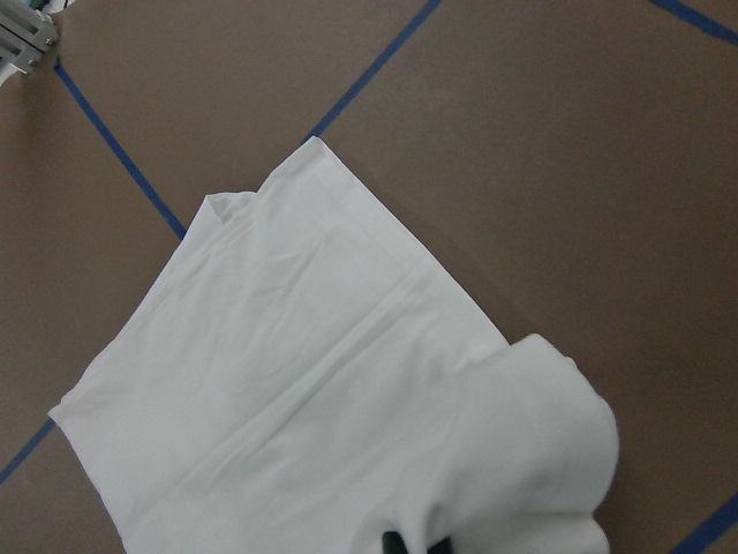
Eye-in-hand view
Please tell me the depth of the surface at (x=262, y=44) as seen from the camera. A rough figure will do. Spell it out.
Twenty inches
Tell me the distance from the viewpoint to the surface at (x=238, y=463). A rough figure will do. Spell it out.
Sixteen inches
whats closer to the camera the surface at (x=10, y=117) or the surface at (x=58, y=379)
The surface at (x=58, y=379)
